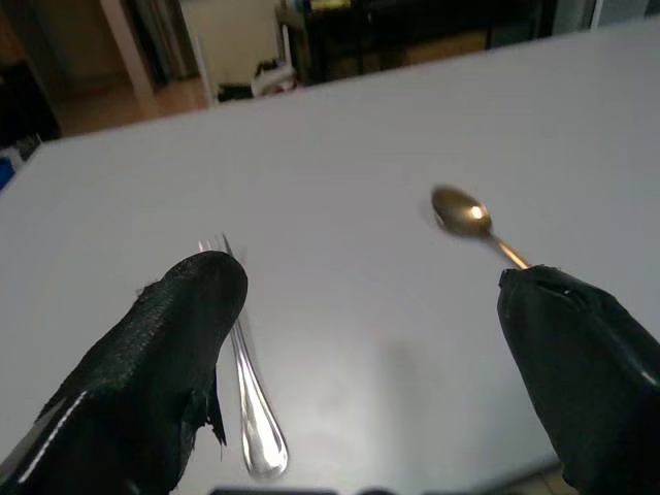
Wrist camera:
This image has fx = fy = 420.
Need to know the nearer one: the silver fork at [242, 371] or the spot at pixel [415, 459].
The spot at pixel [415, 459].
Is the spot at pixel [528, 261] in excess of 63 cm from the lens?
No.
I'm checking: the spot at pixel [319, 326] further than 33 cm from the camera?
No.
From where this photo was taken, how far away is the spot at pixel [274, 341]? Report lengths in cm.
24.9 cm.
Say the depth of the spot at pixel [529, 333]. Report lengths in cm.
8.8 cm.
